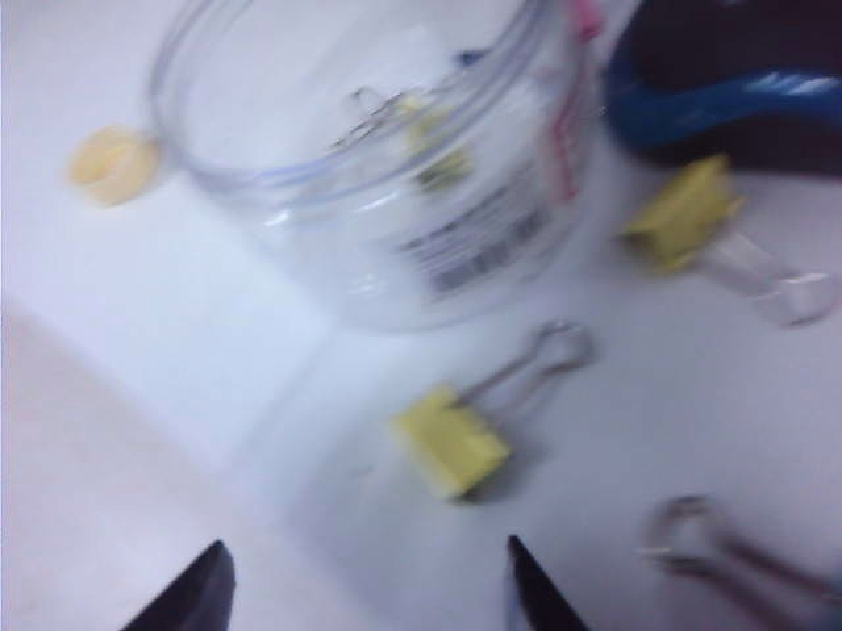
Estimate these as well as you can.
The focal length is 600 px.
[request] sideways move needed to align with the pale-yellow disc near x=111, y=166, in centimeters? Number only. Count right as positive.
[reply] -12.6
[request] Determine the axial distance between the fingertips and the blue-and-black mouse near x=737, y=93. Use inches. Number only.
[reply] 3.1
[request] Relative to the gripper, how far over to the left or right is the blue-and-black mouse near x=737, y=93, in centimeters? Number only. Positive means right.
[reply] 7.6
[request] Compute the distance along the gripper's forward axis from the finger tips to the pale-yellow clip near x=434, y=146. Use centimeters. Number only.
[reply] 5.7
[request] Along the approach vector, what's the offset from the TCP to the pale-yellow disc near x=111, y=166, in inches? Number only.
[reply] 7.1
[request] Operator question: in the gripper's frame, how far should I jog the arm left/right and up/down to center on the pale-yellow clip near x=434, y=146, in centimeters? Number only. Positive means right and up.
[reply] 0.9, 4.8
